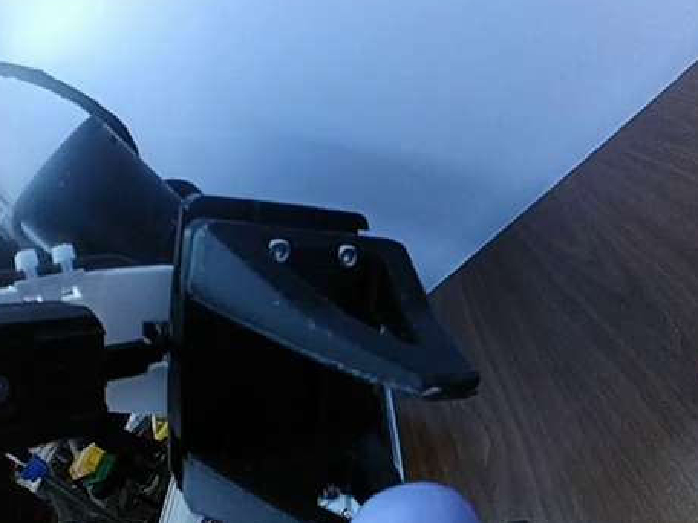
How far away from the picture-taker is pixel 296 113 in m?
0.642

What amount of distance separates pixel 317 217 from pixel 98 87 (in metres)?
0.594

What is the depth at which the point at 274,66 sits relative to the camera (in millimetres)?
617

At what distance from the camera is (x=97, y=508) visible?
2937mm

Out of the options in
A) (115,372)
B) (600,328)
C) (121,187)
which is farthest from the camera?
(600,328)

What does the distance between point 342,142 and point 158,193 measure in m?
0.470

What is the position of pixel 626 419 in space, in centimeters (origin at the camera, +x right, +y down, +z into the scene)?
(20.1, 11.6, 32.8)

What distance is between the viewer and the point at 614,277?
1.436 feet

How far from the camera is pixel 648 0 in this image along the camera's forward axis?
57.3cm

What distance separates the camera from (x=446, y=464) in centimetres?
44.4

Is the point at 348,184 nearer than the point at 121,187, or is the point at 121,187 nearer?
the point at 121,187

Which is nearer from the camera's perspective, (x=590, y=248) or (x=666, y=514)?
(x=666, y=514)

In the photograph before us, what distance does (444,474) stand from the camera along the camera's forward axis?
0.436m

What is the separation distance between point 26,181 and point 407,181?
56.4 centimetres

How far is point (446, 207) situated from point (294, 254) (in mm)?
573

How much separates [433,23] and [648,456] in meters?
0.538

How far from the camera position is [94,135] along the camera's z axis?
19.1 centimetres

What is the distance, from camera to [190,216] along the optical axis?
149 mm

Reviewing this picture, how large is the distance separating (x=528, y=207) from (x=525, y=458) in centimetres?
41.0

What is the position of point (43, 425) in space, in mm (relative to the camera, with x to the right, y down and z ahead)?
(-81, 42, 117)

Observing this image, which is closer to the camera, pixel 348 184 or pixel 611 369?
pixel 611 369

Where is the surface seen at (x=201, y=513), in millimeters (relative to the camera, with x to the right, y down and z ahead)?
(-45, 73, 136)

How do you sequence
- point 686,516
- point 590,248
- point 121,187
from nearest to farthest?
1. point 121,187
2. point 686,516
3. point 590,248
